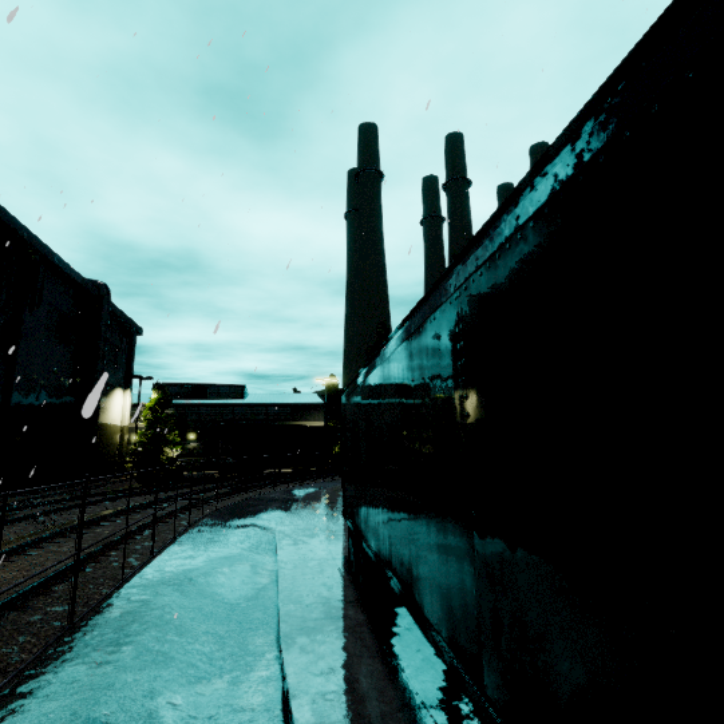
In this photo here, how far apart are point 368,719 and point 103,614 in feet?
16.9

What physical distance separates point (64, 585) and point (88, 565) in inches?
56.4

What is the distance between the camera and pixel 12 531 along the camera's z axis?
43.5ft

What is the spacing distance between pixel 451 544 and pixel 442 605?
571 millimetres

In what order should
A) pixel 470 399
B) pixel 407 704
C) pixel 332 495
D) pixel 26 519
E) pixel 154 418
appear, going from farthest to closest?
pixel 154 418 > pixel 332 495 > pixel 26 519 > pixel 407 704 > pixel 470 399

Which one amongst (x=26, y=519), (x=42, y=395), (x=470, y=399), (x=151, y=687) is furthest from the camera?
(x=42, y=395)

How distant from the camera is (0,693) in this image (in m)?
4.54

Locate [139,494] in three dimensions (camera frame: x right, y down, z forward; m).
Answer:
(-11.78, 7.08, 22.50)

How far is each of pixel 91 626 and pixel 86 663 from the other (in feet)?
4.13

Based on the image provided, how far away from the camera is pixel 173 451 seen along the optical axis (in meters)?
43.2

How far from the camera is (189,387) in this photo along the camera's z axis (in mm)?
52401

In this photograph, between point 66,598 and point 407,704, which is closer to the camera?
point 407,704

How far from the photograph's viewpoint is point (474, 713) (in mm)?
4013

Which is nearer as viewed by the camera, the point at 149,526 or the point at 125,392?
the point at 149,526

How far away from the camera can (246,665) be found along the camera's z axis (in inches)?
230

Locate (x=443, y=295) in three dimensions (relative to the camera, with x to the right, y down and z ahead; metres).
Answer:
(0.62, -0.50, 3.25)

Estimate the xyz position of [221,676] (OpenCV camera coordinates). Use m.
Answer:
(-1.84, 4.11, 5.57)

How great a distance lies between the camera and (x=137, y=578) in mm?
8705

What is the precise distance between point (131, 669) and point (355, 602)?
10.4ft

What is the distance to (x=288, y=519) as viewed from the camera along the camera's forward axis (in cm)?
1458

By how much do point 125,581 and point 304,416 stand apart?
4303cm

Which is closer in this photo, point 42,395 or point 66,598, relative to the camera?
point 66,598

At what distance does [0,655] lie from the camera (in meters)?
5.25
